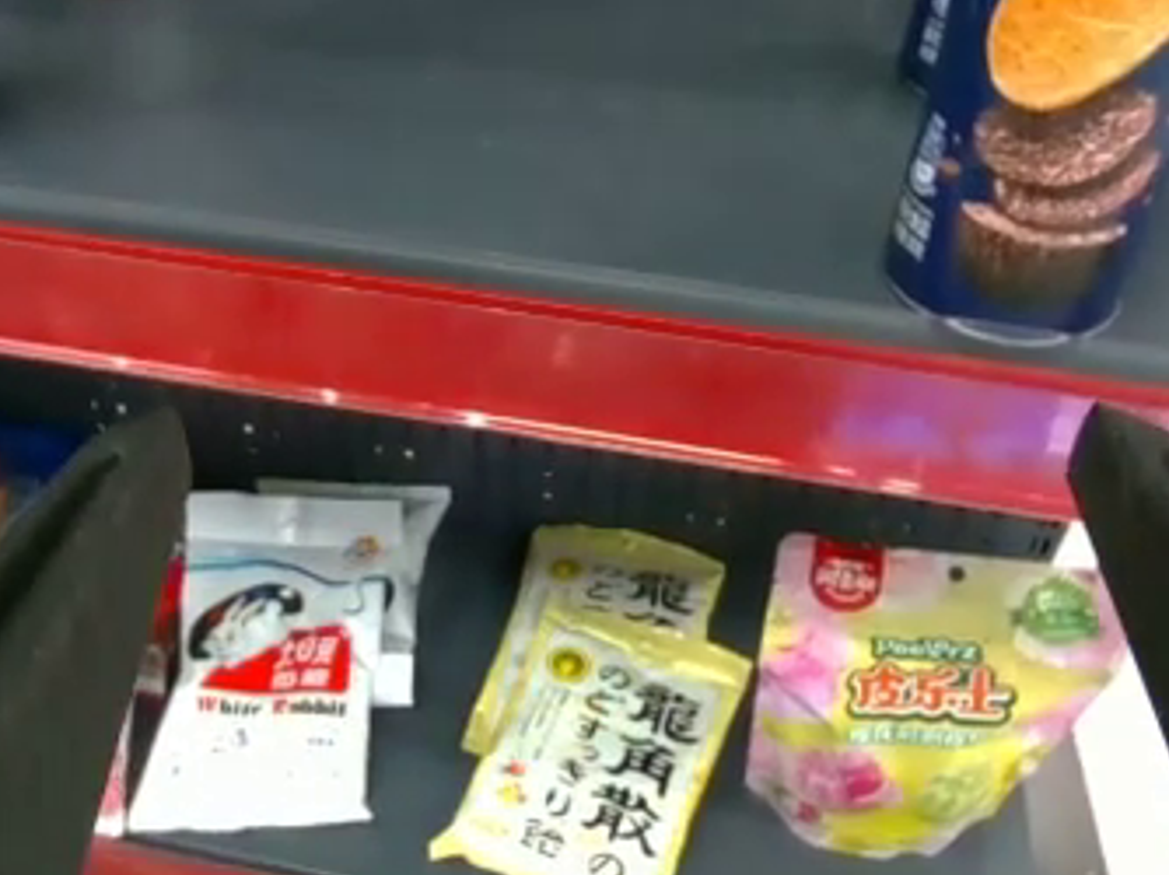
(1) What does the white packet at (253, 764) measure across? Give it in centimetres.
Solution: 11.6cm
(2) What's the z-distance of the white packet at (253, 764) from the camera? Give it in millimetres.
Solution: 677mm
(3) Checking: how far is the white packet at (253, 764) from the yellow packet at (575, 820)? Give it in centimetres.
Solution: 19.1cm
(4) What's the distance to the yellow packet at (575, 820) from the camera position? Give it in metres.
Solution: 0.657m
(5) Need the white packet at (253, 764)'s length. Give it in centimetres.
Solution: 21.1cm
